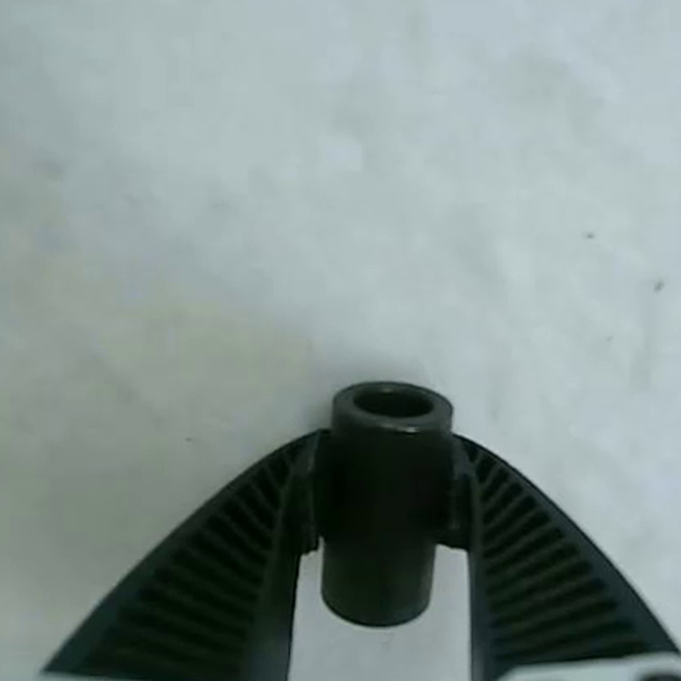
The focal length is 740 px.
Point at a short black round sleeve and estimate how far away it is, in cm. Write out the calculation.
Pixel: (385, 515)
Edge pixels: (389, 383), (389, 625)
Apparent span = 625 - 383 = 242 px
Real span ≈ 4.1 cm
Depth = focal length · real span / apparent span = 740 · 4.1 / 242 = 12.5 cm
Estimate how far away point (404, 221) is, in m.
0.119
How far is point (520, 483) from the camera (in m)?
0.113
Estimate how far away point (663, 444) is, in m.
0.130
